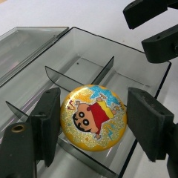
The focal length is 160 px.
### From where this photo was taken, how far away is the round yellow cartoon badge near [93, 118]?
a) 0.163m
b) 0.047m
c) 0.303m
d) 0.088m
d) 0.088m

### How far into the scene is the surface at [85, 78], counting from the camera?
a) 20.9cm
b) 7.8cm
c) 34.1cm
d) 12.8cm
a) 20.9cm

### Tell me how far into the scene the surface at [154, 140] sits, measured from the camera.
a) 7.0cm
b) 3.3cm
a) 7.0cm

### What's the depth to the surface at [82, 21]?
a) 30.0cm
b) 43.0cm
a) 30.0cm

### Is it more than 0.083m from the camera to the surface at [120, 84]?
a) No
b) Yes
b) Yes

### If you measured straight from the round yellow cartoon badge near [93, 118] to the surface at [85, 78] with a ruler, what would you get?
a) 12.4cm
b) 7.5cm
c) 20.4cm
a) 12.4cm

